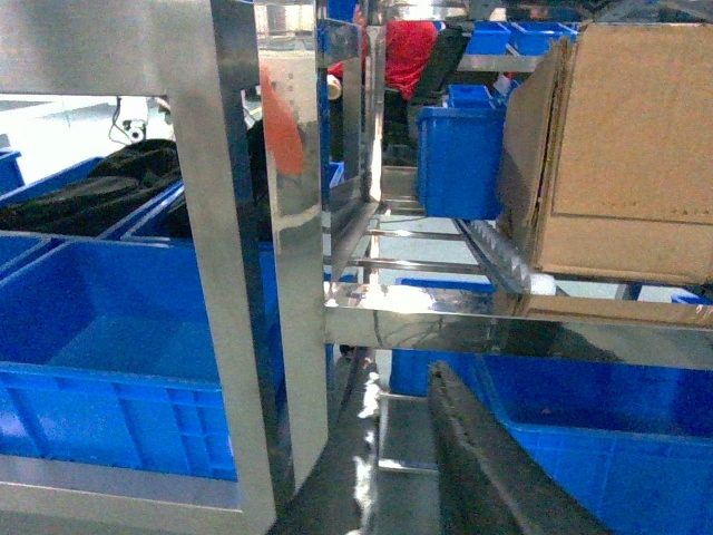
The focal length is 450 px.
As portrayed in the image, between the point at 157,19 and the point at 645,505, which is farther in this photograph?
the point at 645,505

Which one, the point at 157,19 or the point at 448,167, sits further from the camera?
the point at 448,167

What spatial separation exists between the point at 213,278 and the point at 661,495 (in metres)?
0.645

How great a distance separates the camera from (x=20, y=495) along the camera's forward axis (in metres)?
0.562

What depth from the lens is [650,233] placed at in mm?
394

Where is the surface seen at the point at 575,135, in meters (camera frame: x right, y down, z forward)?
(0.174, -0.119, 0.375)

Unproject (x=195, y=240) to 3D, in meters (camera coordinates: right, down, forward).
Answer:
(-0.127, -0.028, 0.335)

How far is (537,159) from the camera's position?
40.7 centimetres

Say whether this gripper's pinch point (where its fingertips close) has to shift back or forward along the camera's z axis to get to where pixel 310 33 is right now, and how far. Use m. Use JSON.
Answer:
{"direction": "forward", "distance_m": 0.164}

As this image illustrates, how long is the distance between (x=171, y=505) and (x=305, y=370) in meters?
0.304

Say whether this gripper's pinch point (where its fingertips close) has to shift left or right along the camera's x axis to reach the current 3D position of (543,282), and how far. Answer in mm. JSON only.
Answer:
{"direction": "right", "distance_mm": 144}

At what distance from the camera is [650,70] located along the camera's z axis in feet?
1.152

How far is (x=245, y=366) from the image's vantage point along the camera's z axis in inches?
15.26

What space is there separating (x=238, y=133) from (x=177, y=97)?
1.80 inches

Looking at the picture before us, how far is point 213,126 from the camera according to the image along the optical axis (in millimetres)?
297

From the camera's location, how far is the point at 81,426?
53.8 centimetres

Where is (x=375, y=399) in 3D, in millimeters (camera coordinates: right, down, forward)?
(2, 23, 86)

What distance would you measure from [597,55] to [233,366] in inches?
15.40

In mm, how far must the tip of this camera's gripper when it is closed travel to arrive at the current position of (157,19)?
282

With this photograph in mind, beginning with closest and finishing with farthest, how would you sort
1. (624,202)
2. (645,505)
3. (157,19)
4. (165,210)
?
(157,19), (624,202), (645,505), (165,210)

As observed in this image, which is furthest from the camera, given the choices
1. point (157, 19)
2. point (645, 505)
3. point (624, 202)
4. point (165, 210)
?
point (165, 210)

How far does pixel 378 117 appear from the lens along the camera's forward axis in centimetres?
88.1

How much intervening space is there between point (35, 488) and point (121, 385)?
20.4cm

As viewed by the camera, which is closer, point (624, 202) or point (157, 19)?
point (157, 19)

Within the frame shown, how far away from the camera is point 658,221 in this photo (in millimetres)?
388

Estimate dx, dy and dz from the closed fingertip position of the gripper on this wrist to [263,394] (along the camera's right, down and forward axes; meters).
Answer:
(-0.104, 0.085, 0.317)
